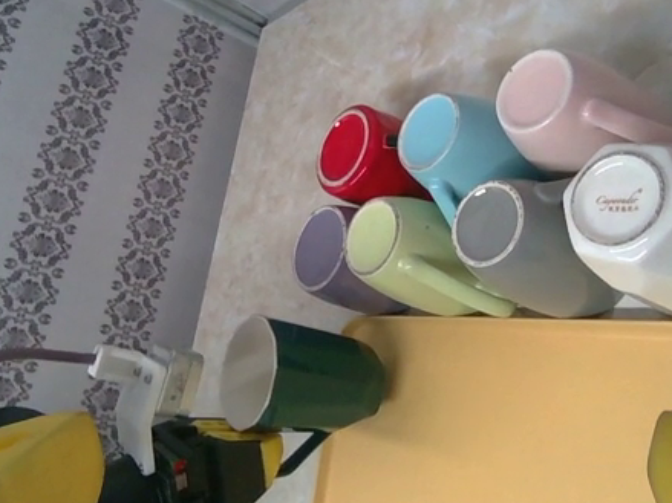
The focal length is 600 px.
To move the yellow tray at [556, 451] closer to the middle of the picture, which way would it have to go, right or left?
Left.

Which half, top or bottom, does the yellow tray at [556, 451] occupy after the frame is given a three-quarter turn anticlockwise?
Bottom.

